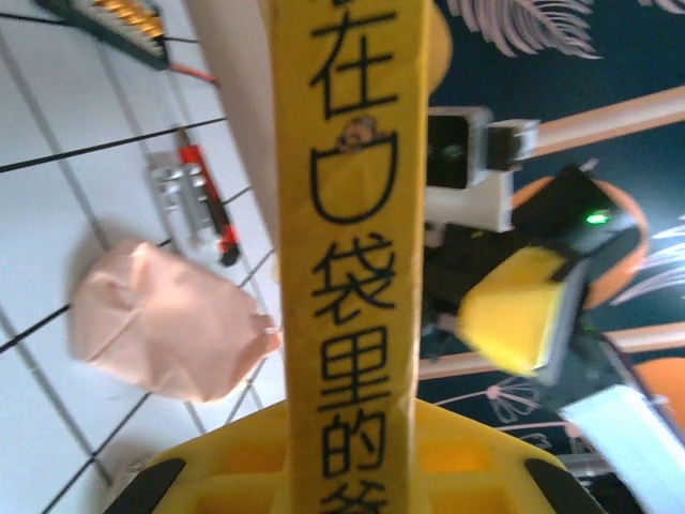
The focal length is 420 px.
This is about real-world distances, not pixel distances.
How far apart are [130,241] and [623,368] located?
384 mm

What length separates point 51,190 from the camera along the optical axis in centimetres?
30.9

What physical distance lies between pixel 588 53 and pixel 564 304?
1.729 feet

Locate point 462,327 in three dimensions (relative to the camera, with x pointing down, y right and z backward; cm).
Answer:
(2.5, 4.5, -15.5)

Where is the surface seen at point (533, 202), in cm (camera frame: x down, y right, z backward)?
(-3.8, 13.0, -28.3)

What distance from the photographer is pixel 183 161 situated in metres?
0.467

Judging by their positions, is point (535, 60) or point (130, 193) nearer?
point (130, 193)

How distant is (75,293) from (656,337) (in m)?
0.797

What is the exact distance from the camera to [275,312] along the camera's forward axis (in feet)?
2.016

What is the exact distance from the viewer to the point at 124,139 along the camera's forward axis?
390 millimetres

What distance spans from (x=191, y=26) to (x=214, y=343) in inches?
16.31

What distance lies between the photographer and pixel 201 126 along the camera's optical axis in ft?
1.717

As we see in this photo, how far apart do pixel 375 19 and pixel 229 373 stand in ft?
1.404

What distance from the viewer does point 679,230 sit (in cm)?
60.5

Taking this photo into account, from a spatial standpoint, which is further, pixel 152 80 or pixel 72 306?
pixel 152 80

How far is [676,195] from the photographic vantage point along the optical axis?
58.7 cm

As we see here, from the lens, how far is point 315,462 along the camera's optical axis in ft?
0.169

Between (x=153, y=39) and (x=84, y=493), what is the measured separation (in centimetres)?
41.3

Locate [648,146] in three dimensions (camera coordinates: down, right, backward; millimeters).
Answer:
(-154, 419, -571)

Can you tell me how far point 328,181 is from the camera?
4.7 cm

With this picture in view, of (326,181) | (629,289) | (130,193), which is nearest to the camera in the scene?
(326,181)

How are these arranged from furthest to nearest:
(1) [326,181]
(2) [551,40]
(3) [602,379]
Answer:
1. (2) [551,40]
2. (3) [602,379]
3. (1) [326,181]

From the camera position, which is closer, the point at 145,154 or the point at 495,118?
the point at 145,154
